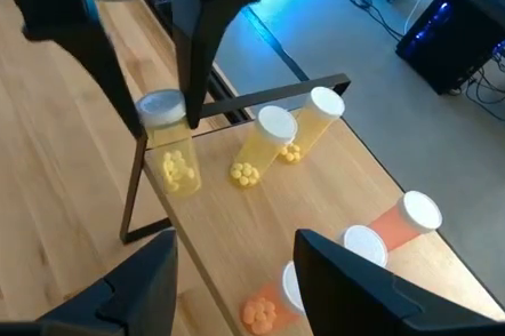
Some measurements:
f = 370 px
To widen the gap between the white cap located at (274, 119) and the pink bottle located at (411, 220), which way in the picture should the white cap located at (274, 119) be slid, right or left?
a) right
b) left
b)
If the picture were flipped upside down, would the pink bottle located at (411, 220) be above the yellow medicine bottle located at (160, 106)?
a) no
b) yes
b)
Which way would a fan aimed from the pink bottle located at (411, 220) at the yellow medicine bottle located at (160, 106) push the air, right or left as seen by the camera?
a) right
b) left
b)
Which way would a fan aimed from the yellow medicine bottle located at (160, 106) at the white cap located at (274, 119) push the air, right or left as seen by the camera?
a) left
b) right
b)
